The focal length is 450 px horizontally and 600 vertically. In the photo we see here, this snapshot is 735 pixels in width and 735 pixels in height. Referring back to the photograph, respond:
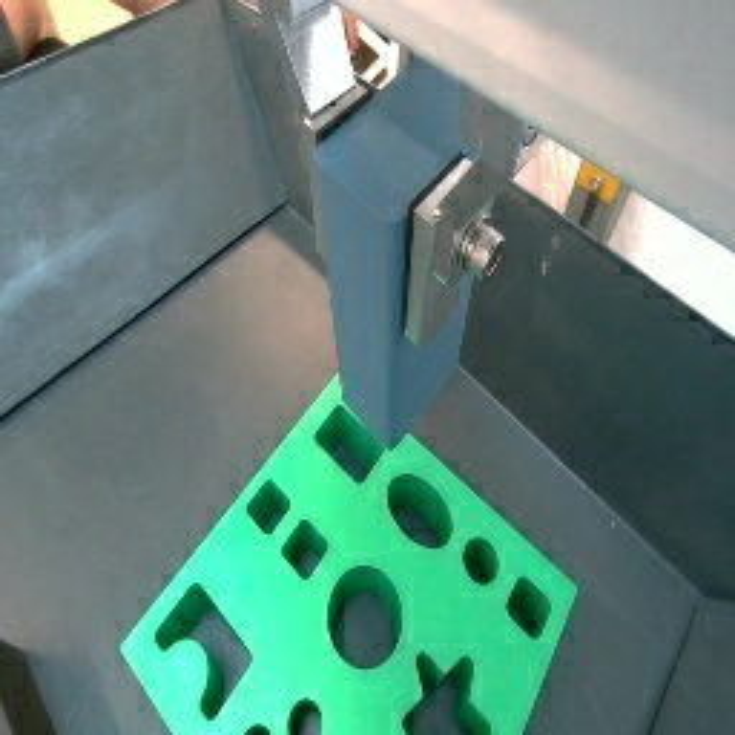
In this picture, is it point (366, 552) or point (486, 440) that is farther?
point (486, 440)

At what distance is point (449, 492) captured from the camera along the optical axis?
35.8cm

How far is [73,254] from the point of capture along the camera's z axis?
44.4 centimetres

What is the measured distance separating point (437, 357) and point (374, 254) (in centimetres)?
6.9

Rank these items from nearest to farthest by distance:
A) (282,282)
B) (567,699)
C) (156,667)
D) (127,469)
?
(156,667), (567,699), (127,469), (282,282)

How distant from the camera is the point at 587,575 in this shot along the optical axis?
37.8cm

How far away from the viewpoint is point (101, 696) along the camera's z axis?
0.330 metres

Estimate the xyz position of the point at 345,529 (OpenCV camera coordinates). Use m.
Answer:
(-0.010, 0.093, 0.343)

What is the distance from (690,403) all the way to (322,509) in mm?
269

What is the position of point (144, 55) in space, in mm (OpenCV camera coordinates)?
(-216, -236, 447)

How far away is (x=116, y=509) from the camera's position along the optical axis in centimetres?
39.6

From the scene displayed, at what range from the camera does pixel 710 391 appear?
0.292 meters

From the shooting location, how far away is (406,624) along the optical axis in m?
0.312

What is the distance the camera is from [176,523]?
392 millimetres

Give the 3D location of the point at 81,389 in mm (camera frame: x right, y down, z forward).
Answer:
(-283, 17, 453)

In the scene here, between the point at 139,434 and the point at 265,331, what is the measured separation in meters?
0.149

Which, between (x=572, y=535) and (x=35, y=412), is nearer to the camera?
(x=572, y=535)

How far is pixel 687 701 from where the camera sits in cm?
32.5

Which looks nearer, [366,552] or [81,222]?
[366,552]

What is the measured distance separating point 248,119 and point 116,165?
15.7 cm

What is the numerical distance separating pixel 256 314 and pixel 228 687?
0.933ft

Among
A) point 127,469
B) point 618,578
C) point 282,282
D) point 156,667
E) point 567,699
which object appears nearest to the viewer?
point 156,667

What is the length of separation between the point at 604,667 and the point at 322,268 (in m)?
0.404
